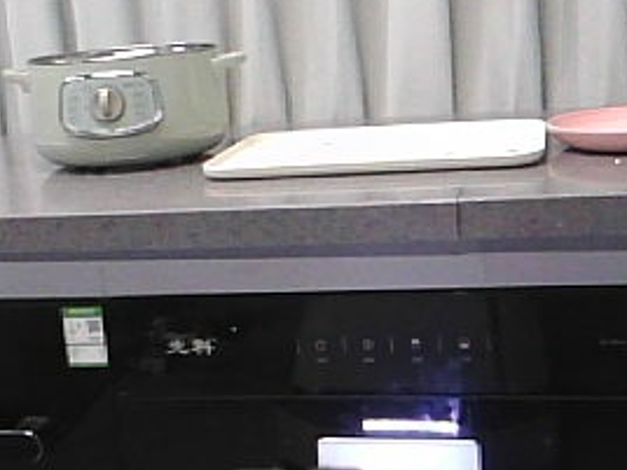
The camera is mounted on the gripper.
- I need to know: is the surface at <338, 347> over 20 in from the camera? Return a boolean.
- True
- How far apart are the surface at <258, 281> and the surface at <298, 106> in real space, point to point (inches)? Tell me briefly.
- Just about 26.3 in.
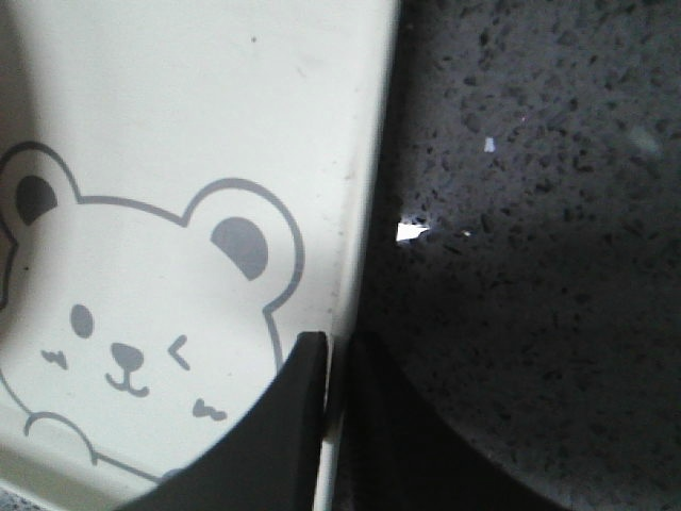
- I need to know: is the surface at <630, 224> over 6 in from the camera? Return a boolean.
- False
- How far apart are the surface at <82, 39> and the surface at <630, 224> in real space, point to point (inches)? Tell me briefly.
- Just about 5.5 in.
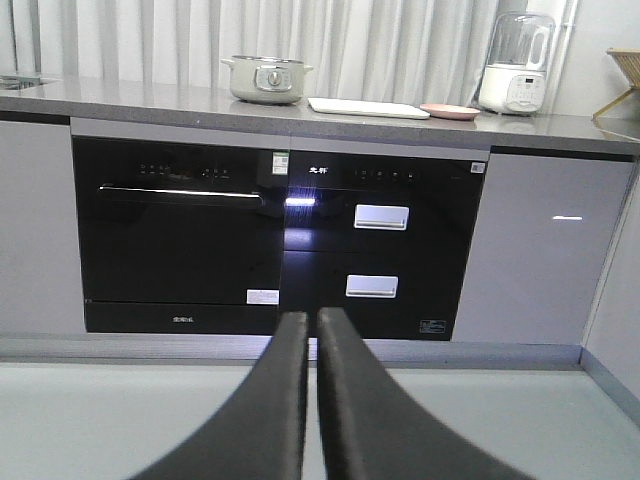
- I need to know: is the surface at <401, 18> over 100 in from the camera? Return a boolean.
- False
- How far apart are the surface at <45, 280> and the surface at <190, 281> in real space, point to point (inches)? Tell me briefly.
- Just about 16.6 in.
